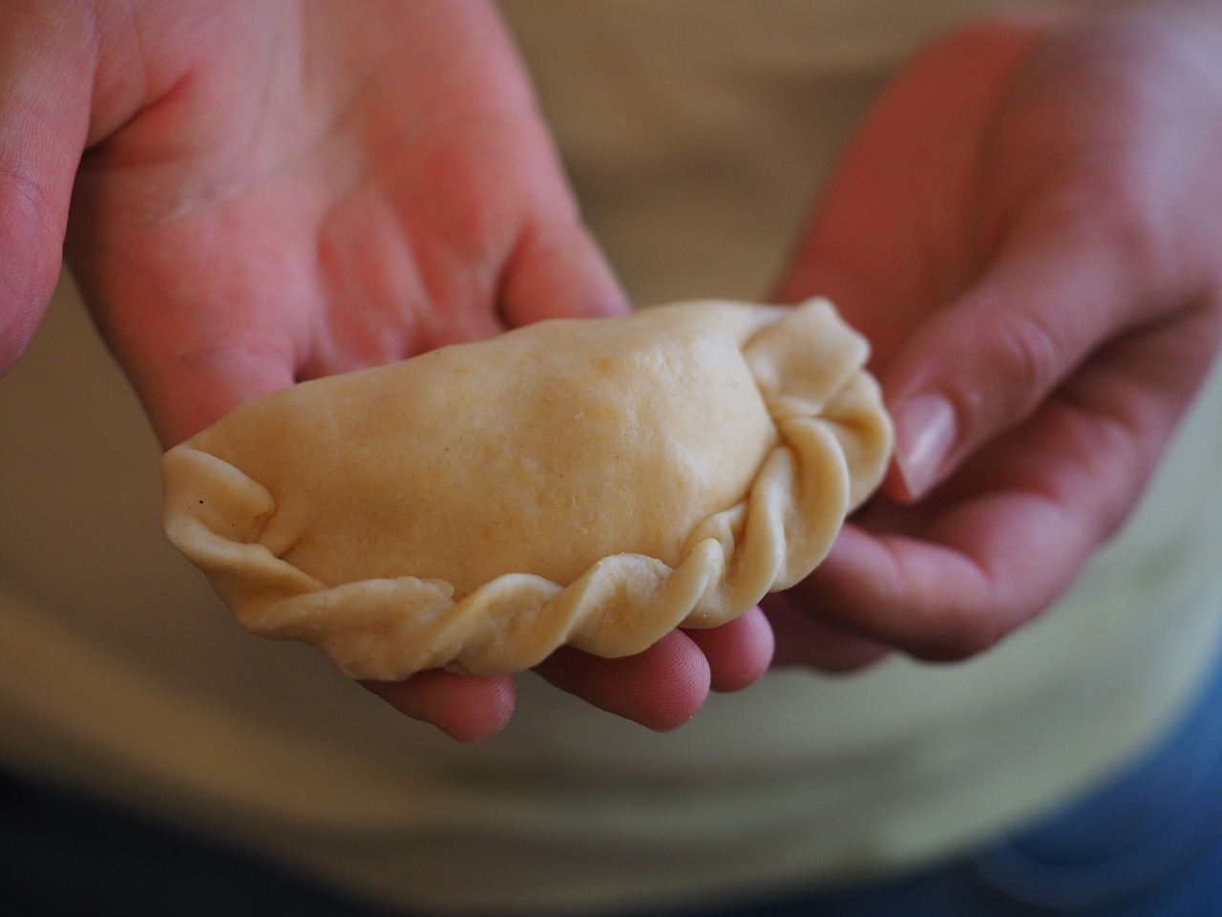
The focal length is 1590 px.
1. Please tell me the depth of the raw dough pastry near (535, 485) as seen from the camera. Measure in cm. Leave out the unit.
24.7
2. Quick one: depth of pixel (915, 426), in cm? Leave out the unit.
28.6
3. Find the depth of pixel (259, 518). Measure in cm. Leave out the unit.
25.4
4. What's the distance to pixel (1041, 305) from the camera position, in cm? Leave out the unit.
29.5
5. pixel (6, 604) further than 20 cm from cam
yep
